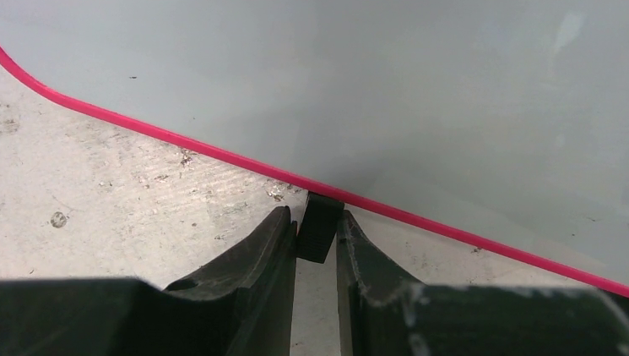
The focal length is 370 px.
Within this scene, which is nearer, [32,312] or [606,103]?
[32,312]

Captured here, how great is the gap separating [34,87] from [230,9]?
94mm

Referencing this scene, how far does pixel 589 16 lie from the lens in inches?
6.30

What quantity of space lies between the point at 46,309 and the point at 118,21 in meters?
0.15

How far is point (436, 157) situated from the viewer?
6.39 inches

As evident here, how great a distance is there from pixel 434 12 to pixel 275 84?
81 millimetres

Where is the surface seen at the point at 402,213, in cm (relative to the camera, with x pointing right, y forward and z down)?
(4.0, 16.4, 1.6)

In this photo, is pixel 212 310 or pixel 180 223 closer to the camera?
pixel 212 310

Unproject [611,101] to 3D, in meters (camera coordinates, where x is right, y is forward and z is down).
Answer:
(0.137, 0.161, -0.035)

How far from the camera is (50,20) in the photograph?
0.16 m

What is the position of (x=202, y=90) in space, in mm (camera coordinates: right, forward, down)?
(-47, 156, -37)

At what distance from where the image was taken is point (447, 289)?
3.3cm

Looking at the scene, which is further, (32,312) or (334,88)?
(334,88)

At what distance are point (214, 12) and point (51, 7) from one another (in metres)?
0.07

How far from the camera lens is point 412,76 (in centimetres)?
16.6

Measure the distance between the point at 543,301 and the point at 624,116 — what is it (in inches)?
7.04

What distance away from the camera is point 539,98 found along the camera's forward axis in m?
0.16

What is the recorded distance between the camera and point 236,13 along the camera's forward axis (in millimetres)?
153

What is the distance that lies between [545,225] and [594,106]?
0.06m

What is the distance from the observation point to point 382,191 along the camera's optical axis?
6.45 inches

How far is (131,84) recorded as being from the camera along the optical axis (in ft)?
0.51
